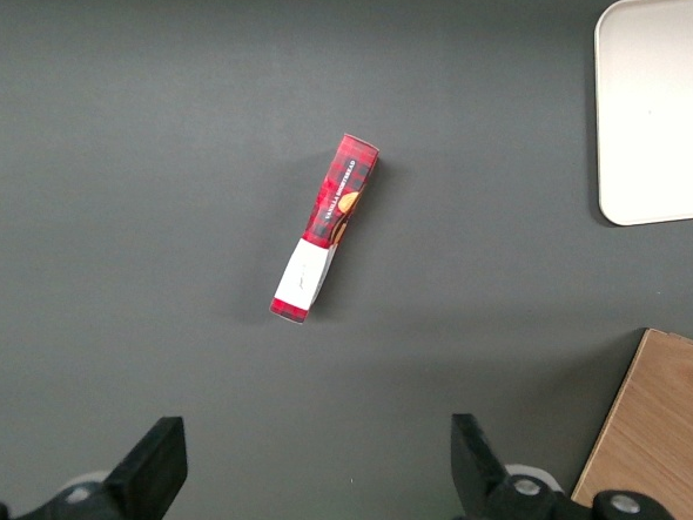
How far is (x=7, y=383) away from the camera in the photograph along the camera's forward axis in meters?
0.633

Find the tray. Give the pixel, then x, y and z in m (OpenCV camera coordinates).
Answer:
(663, 113), at (0.390, -0.181, 0.561)

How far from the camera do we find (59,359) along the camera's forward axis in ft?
2.056

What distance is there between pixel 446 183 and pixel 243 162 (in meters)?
0.261

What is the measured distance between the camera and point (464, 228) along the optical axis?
589mm

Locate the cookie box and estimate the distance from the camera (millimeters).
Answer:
(325, 224), 489 millimeters

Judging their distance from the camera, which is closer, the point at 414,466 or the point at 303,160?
the point at 303,160

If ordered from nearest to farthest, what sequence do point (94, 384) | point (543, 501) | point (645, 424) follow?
point (543, 501) → point (645, 424) → point (94, 384)

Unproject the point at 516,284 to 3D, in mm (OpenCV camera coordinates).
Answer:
(223, 33, 596)

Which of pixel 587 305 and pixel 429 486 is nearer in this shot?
pixel 587 305

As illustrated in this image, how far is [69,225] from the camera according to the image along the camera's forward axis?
603 millimetres

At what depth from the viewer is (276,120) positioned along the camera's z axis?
57.9cm

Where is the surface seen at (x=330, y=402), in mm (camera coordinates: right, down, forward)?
(-22, 196, 623)

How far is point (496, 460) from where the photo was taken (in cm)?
11.5

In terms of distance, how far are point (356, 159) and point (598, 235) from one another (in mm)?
339

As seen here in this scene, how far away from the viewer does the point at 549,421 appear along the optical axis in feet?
2.022

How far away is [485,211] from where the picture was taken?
58.6 cm

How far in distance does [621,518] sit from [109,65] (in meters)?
0.669

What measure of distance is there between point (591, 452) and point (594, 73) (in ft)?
1.644
